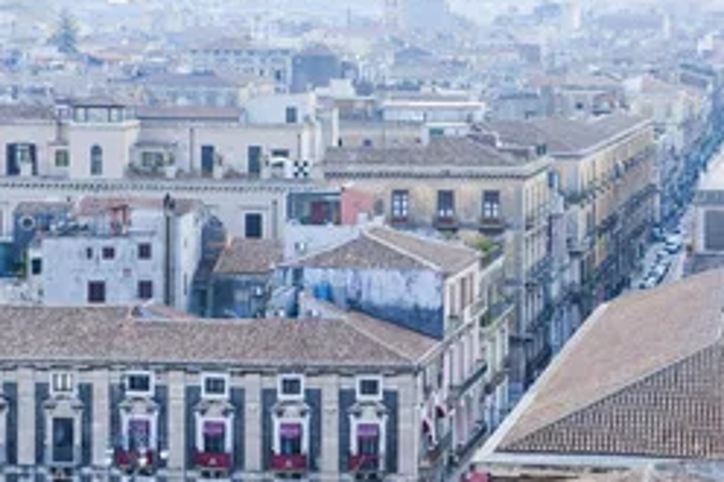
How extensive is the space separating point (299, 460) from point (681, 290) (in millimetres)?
12465

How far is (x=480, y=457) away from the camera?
47.4 meters

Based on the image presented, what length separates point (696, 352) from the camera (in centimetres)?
5124

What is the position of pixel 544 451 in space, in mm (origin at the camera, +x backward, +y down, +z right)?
(-46968, 4099, 3555)

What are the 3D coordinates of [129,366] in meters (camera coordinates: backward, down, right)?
(-67.87, 3.55, -6.57)

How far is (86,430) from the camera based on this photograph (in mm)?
68073

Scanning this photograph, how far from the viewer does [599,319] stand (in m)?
72.7

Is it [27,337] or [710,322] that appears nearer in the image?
[710,322]

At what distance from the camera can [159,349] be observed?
68463 millimetres

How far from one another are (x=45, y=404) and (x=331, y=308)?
9880 millimetres

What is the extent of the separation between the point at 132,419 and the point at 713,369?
22881mm

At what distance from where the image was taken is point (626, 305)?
74.9m

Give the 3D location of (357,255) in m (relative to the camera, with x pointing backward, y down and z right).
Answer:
(-74.28, 0.45, -0.14)

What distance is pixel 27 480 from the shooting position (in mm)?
68013

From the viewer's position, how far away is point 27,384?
68097 mm

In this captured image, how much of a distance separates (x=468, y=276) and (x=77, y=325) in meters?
14.7

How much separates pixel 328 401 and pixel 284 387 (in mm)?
1297

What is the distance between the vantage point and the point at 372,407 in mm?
67440

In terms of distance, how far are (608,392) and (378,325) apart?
2222cm
